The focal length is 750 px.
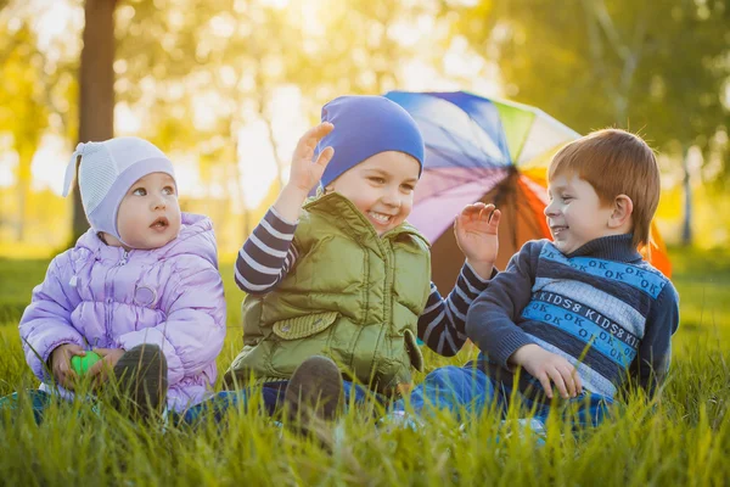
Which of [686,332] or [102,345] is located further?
[686,332]

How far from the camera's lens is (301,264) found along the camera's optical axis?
2.63m

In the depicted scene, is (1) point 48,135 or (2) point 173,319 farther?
(1) point 48,135

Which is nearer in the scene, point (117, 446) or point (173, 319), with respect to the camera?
point (117, 446)

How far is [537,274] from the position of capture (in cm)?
279

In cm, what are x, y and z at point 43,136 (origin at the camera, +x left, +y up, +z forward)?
(1040, 344, 2414)

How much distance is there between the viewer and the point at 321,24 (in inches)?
966

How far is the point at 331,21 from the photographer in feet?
79.0

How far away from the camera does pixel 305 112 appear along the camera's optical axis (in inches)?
1035

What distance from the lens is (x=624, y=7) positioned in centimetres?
2077

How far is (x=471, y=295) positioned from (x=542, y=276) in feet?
0.99

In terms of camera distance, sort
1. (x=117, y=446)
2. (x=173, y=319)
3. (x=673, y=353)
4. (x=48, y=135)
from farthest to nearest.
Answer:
(x=48, y=135)
(x=673, y=353)
(x=173, y=319)
(x=117, y=446)

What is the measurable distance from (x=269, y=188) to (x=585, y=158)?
24432mm

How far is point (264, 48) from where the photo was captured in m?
23.3

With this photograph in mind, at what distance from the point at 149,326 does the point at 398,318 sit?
2.79ft

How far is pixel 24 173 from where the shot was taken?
28.7 metres

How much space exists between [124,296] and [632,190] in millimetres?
1820

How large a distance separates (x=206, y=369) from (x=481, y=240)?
45.7 inches

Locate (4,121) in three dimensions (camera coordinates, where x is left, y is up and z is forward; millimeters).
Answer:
(10775, 3652, 22312)

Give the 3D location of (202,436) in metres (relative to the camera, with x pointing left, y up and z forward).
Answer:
(0.43, -0.51, 1.98)

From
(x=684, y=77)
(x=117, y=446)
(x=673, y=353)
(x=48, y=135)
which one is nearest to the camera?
(x=117, y=446)

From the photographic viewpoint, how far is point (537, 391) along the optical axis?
259 centimetres

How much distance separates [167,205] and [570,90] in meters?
19.1
